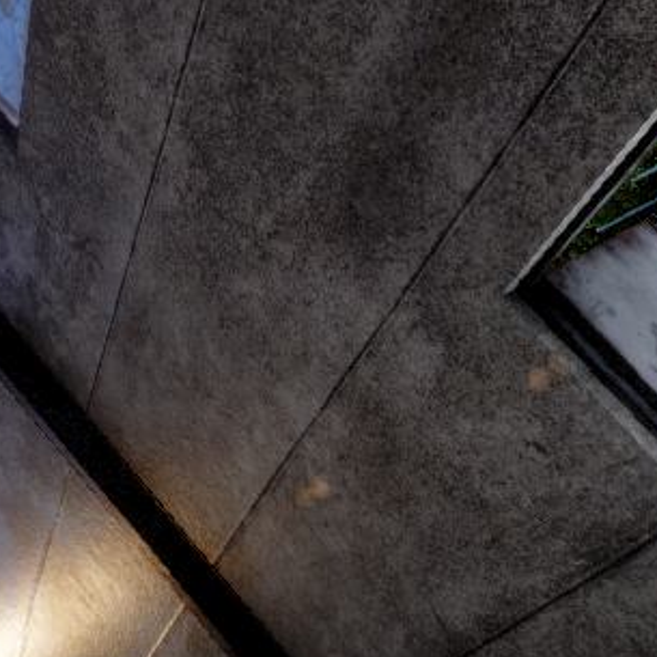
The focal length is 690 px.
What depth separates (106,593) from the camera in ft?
18.6

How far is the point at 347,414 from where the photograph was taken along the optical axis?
313cm

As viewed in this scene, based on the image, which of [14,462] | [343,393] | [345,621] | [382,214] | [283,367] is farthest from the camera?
[14,462]

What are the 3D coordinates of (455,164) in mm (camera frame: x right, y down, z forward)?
(442, -535, 2417)

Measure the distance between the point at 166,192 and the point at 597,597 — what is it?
264 cm

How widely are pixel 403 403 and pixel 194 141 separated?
1.46 m

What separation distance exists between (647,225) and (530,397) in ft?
4.52

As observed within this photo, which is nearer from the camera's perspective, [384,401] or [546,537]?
[546,537]

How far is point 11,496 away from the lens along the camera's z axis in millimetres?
6242

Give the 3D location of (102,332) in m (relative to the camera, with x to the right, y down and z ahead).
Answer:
(-1.30, 0.06, 4.31)

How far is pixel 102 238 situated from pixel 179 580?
2.06 meters

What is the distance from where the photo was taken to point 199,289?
3.56m

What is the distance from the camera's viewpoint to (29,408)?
472 cm

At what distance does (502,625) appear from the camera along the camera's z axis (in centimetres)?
287

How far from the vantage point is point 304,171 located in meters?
2.88

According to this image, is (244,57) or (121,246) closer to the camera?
(244,57)

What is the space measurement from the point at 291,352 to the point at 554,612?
1644 millimetres

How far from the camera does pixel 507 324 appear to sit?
8.01 ft

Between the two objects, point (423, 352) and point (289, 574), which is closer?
point (423, 352)

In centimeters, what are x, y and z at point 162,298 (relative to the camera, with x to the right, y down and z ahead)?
(-84, -12, 379)

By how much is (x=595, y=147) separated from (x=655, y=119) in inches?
7.1

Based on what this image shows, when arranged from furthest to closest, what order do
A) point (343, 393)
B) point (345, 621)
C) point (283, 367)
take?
point (345, 621) > point (283, 367) > point (343, 393)

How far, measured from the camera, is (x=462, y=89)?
2329mm
